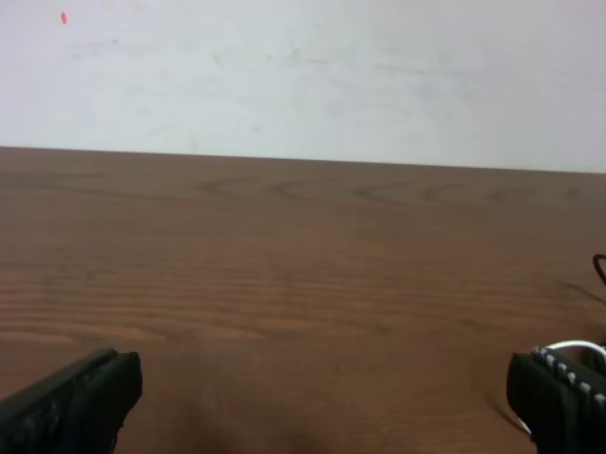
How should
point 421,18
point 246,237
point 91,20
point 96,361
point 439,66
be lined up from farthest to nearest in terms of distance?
1. point 439,66
2. point 421,18
3. point 91,20
4. point 246,237
5. point 96,361

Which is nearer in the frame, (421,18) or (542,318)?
(542,318)

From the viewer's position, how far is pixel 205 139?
22.31 inches

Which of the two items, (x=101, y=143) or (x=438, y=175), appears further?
(x=438, y=175)

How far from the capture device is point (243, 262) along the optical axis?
390 mm

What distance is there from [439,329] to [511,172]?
424mm

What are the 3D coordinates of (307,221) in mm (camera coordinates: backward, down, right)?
(-461, -6, 6)

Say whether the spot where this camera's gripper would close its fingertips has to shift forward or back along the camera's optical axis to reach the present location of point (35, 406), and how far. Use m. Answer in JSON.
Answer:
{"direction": "back", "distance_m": 0.027}

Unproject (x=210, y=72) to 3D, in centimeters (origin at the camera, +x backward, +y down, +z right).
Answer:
(-52.3, -19.4, -11.6)

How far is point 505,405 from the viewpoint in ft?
0.907

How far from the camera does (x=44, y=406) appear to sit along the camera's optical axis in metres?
0.069

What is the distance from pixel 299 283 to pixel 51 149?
16.07 inches

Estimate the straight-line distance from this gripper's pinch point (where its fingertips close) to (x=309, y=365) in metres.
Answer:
0.211

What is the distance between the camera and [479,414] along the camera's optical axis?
27.0 cm

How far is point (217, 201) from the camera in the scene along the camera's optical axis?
48.2cm

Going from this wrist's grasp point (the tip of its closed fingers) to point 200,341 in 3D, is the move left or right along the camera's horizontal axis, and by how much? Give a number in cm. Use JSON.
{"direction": "left", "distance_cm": 8.0}

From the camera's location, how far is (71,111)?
533mm

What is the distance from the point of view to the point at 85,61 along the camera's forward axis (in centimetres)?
50.4

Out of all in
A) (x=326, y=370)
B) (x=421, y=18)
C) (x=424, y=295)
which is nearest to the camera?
(x=326, y=370)

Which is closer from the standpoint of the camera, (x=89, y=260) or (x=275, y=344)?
(x=275, y=344)

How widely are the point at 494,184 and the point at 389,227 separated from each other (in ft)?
0.771

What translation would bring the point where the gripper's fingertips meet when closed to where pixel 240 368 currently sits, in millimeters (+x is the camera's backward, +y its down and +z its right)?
(-193, 65, -48)

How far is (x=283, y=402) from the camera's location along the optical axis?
0.269m

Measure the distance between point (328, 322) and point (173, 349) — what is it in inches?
4.69

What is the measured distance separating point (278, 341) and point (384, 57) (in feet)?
1.320

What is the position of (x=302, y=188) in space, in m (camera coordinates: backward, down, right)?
(-0.526, -0.049, 0.000)

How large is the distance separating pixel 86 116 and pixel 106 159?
0.189ft
